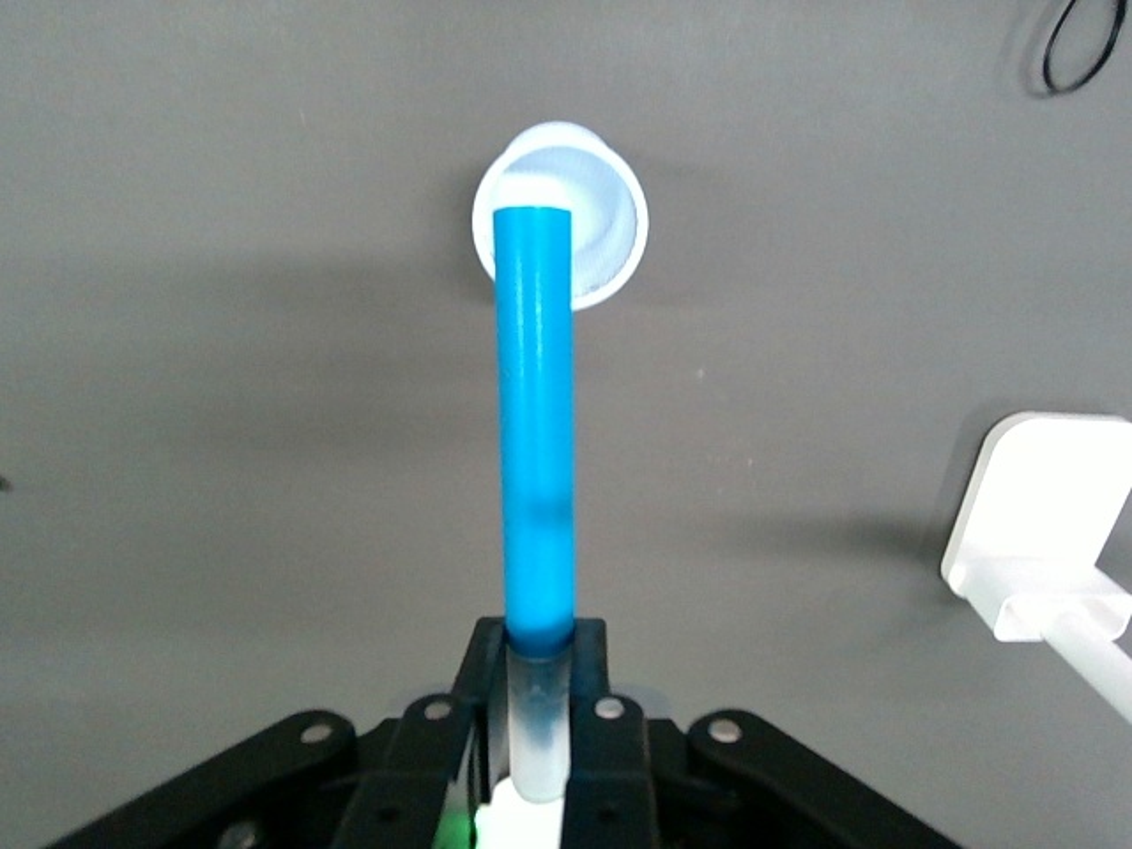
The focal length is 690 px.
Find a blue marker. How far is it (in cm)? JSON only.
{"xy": [536, 443], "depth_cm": 13.4}
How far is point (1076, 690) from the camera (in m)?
0.654
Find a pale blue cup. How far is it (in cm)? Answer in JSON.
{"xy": [602, 220], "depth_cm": 42.8}
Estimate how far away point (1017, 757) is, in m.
0.697
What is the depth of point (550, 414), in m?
0.133
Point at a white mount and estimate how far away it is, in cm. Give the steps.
Position in the image: (1035, 540)
Edge pixels: (941, 568), (1097, 568)
Size in pixels = 1097 - 941 = 156 px
Physical size ≈ 12.5 cm
Depth = focal length · physical size / size in pixels = 690 · 12.5 / 156 = 55.3 cm
